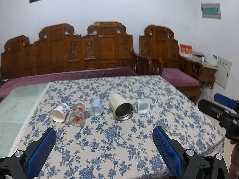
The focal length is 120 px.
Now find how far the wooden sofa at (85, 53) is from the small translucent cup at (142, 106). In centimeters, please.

I get 123.7 cm.

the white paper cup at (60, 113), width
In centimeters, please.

Probably around 6.7 cm.

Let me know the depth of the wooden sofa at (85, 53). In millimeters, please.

Roughly 1542 mm from the viewpoint.

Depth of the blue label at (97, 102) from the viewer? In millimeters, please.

I'd say 571 mm.

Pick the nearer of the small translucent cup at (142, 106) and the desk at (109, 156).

Closer: the desk

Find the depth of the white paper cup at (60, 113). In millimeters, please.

That's 505 mm.

